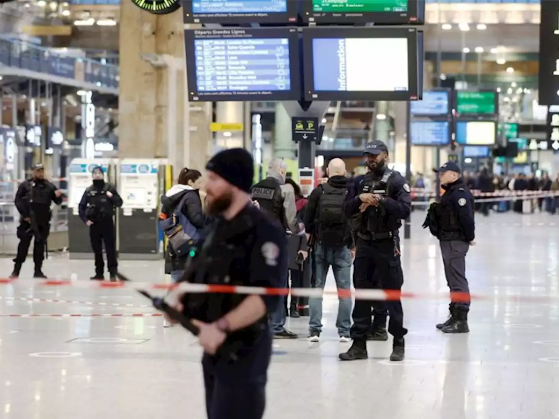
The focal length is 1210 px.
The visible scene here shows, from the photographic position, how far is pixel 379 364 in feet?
32.0

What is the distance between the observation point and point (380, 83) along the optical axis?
16552 millimetres

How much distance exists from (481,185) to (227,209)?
45.2m

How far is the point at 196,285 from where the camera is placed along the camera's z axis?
16.2 ft

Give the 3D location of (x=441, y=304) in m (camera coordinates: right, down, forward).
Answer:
(1.94, 1.13, 14.43)

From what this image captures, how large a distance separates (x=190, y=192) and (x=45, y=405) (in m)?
3.89

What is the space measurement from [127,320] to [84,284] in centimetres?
578

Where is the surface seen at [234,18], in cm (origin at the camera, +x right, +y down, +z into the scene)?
(-60, -256, 1624)

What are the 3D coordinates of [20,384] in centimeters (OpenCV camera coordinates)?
(-187, 127, 875)

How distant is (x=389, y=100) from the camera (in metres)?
16.7

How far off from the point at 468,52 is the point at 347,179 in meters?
46.6

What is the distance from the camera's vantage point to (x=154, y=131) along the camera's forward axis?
23410mm

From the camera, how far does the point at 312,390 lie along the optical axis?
8.55 m

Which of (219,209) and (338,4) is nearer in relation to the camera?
(219,209)

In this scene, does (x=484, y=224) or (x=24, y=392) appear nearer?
(x=24, y=392)

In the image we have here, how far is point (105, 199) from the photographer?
56.2 feet

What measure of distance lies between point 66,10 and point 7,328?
975 inches

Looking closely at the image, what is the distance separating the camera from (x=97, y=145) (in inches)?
2162

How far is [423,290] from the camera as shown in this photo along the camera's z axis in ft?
52.8

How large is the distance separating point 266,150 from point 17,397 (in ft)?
177

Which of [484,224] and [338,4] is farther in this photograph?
[484,224]

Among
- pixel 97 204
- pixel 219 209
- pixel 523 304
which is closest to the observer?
pixel 219 209

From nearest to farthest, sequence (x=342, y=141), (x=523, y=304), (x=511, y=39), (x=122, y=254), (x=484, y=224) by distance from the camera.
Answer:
(x=523, y=304)
(x=122, y=254)
(x=484, y=224)
(x=511, y=39)
(x=342, y=141)
